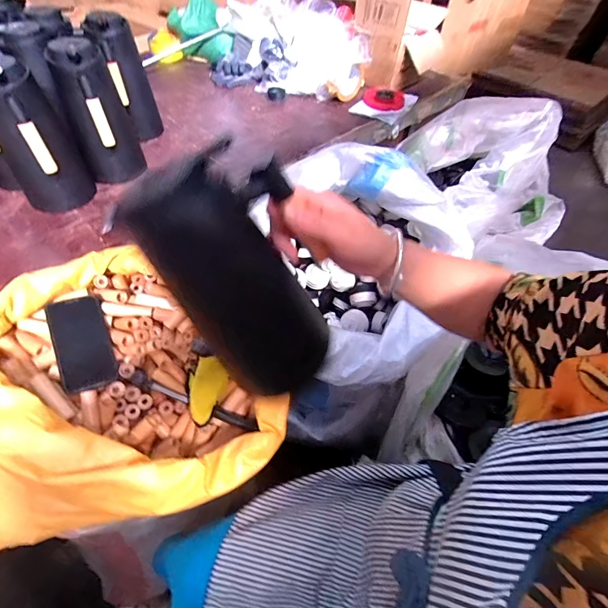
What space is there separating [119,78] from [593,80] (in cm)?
204.6

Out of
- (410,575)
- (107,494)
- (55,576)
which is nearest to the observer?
(410,575)

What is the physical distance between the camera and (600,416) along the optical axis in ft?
0.726

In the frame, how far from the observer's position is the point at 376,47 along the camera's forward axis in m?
1.032

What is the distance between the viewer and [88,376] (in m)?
0.542

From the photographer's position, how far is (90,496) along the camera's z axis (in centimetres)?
39.9

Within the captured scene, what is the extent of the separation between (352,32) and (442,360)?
1.027m

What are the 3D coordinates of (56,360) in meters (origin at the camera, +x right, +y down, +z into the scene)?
(-0.383, 0.089, 0.510)

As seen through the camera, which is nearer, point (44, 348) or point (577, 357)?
point (577, 357)

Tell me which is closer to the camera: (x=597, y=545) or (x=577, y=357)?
(x=597, y=545)

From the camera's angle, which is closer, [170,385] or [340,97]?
[170,385]

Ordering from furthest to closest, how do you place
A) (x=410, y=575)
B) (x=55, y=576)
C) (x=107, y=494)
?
(x=55, y=576) → (x=107, y=494) → (x=410, y=575)

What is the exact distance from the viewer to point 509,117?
3.464ft

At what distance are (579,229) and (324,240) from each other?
1882mm

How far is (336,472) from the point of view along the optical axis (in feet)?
1.615

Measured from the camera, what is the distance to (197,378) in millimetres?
523

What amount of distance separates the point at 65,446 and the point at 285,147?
83.6 centimetres

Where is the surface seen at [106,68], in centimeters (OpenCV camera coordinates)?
(-40.4, -47.9, 67.7)

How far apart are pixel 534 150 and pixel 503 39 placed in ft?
2.479

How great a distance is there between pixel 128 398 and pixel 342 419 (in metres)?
0.460

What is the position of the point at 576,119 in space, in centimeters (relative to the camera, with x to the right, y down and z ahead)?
(133.4, -90.8, 173.0)

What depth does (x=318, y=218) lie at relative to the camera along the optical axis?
30.7 cm

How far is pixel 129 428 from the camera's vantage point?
1.685 ft
